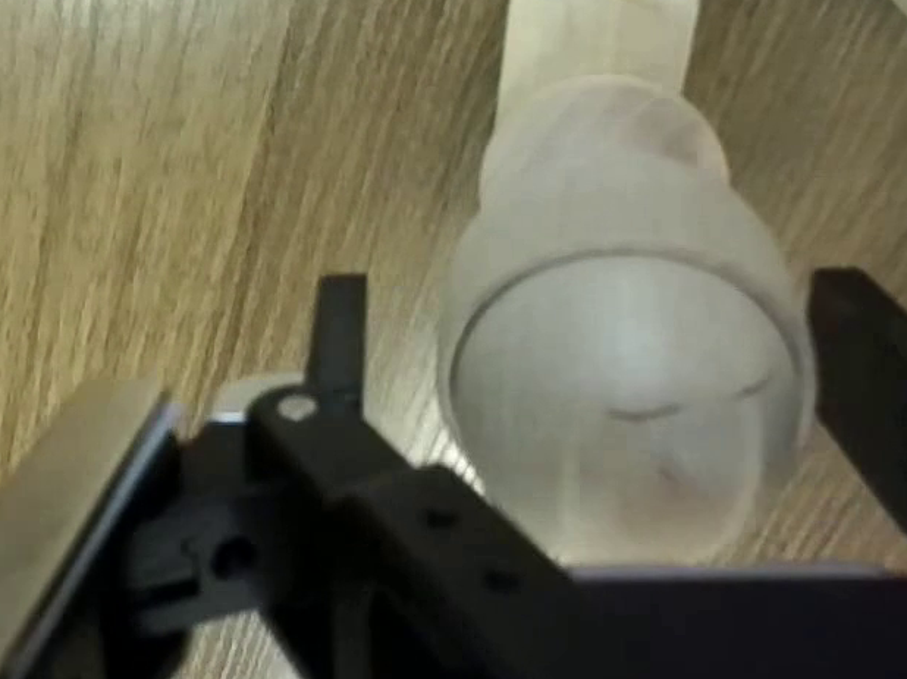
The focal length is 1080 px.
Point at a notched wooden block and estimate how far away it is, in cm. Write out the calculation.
Pixel: (605, 21)
Endpoints: (506, 19), (692, 37)
Apparent size = sqrt((692 - 506)^2 + (37 - 19)^2) = 187 px
Actual size ≈ 3.0 cm
Distance from the camera = focal length * actual size / apparent size = 1080 * 3.0 / 187 = 17.3 cm
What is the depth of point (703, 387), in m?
0.123
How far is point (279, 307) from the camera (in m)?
0.242
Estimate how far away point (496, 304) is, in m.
0.132
